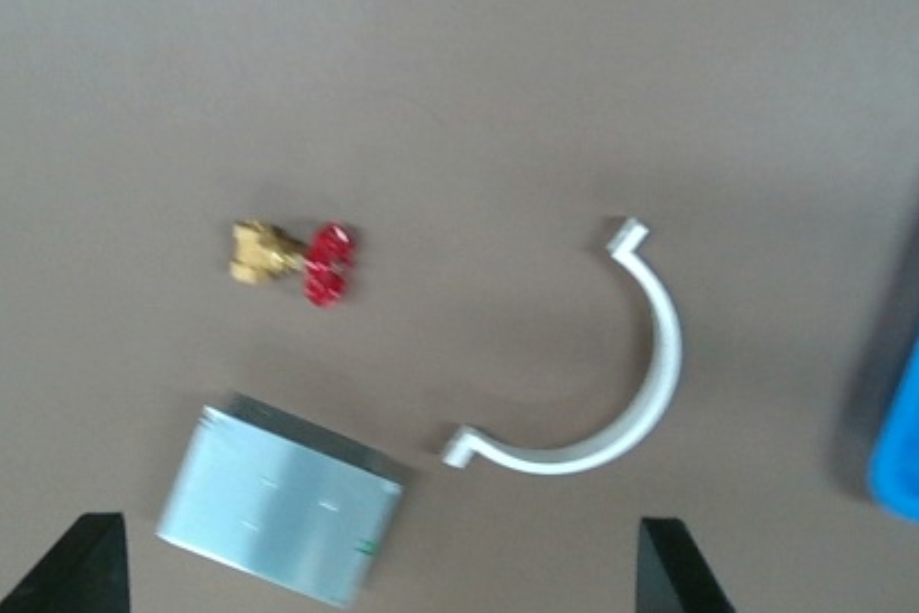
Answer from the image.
Input: Are my finger tips less than 23cm off from the metal box near (282, 500)? Reply YES or NO.
Output: NO
